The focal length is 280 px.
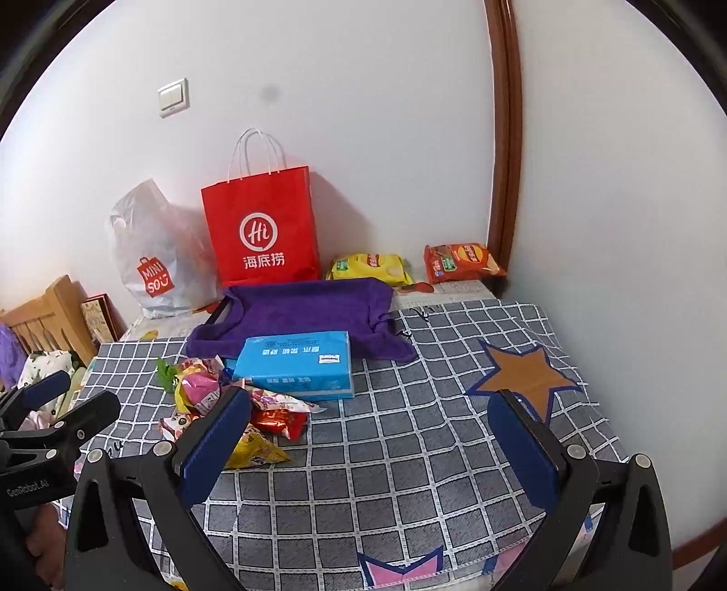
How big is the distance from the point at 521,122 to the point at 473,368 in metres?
0.568

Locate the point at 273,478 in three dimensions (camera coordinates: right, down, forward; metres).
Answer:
(-0.103, 0.180, 0.248)

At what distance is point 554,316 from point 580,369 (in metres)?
0.134

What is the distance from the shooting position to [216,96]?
16.61 inches

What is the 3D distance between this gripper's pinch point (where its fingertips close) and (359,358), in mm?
301

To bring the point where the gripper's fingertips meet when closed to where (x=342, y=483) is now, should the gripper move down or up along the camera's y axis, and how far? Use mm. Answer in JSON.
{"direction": "down", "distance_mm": 145}

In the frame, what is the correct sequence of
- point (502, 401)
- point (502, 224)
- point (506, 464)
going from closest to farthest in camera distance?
point (502, 401)
point (506, 464)
point (502, 224)

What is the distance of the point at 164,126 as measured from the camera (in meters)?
0.428

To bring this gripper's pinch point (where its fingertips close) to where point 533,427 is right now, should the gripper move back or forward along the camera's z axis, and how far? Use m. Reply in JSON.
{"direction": "back", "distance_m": 0.056}

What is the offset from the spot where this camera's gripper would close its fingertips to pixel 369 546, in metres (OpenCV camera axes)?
(-0.001, 0.187, 0.066)

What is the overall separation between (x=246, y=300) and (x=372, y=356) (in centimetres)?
32.8

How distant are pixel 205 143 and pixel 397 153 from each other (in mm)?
452

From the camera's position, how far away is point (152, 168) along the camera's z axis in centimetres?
47.9

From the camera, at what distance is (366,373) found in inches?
15.75

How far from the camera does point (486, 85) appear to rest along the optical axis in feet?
1.538

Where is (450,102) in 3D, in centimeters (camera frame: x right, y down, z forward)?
(18.8, -47.9, 50.0)

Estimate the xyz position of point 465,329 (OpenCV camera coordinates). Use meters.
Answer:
(0.169, 0.035, 0.471)

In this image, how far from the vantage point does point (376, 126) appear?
1.727ft

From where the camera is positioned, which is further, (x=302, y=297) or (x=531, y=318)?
(x=302, y=297)

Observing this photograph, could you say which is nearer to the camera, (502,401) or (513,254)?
(502,401)

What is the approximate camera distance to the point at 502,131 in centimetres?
51.1

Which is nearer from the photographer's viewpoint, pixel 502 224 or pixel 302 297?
pixel 302 297

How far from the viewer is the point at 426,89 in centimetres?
48.0

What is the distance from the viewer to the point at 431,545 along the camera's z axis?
190 mm

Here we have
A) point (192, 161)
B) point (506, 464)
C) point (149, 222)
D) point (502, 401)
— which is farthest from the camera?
point (192, 161)

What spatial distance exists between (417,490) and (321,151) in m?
0.638

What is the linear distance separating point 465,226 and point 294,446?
0.641m
